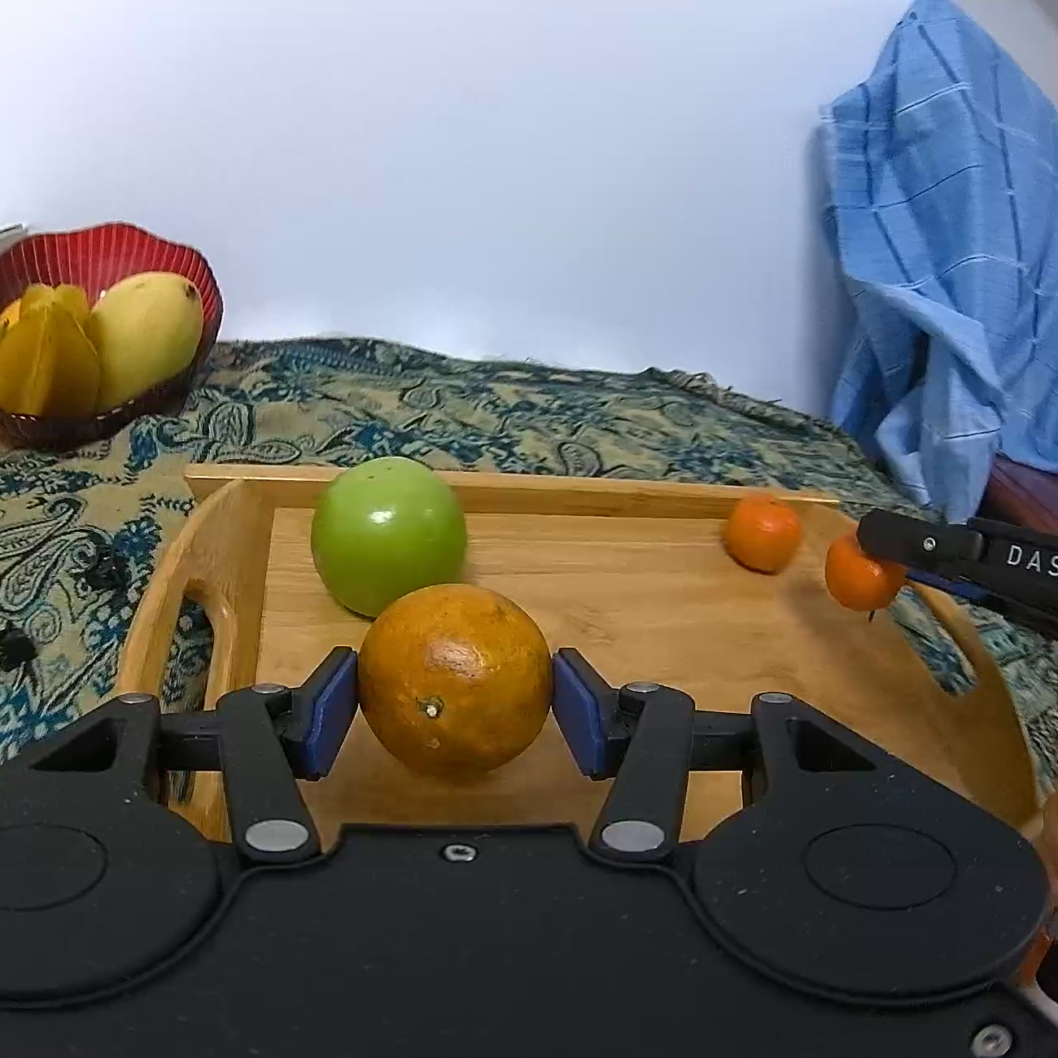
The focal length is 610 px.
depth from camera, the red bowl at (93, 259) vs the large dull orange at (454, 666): farther
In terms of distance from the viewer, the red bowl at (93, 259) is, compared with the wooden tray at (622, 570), farther.
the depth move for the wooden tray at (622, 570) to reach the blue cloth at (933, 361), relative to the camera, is farther
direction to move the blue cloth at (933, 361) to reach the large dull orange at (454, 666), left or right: left
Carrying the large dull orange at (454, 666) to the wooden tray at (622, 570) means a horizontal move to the right in the frame.
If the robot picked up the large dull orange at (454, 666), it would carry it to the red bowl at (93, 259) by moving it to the left in the frame.
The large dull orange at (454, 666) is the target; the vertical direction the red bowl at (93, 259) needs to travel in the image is down.
